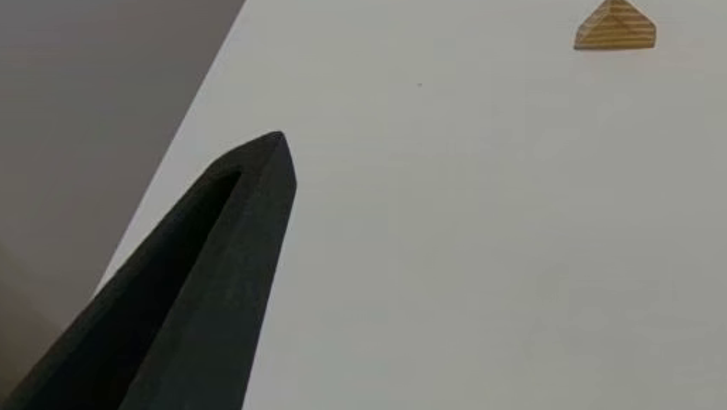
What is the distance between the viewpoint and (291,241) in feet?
1.513

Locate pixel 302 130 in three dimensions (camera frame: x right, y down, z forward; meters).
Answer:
(-0.031, -0.041, 0.530)

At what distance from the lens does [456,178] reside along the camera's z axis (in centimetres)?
46.5

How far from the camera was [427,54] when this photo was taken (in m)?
0.561

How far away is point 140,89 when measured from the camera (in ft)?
2.973

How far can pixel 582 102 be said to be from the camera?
487mm

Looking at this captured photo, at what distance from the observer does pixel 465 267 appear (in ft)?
1.368

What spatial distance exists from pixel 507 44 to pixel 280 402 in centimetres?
26.7

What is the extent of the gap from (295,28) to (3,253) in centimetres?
67.5

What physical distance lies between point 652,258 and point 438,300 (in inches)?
3.82

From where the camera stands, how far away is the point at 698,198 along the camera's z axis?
1.345 feet

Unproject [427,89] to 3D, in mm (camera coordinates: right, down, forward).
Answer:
(38, -66, 531)

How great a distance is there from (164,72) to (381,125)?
424mm

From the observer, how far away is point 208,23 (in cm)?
84.3

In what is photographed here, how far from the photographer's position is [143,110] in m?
0.922

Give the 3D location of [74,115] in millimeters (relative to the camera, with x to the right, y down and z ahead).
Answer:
(-261, -85, 940)

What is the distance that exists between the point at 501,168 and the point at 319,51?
0.582 feet
